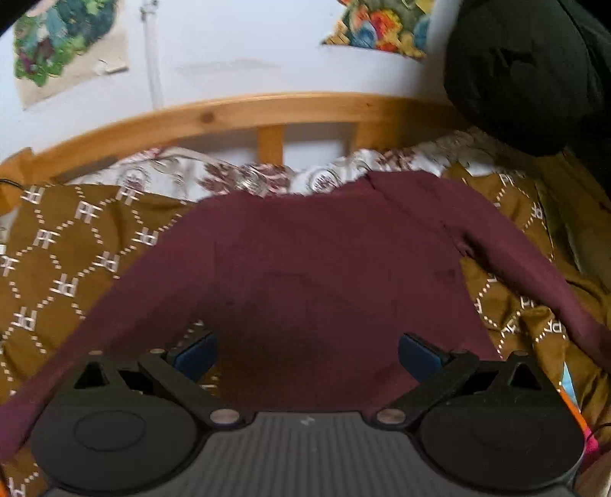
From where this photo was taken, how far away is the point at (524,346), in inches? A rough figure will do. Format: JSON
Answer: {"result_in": 12}
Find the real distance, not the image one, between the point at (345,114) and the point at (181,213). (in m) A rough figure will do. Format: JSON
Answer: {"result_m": 0.33}
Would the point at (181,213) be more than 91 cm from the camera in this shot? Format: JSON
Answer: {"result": false}
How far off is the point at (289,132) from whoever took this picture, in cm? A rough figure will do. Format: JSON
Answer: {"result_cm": 49}
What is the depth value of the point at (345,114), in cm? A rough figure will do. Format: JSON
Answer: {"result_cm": 46}
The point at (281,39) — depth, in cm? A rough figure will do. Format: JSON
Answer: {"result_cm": 38}
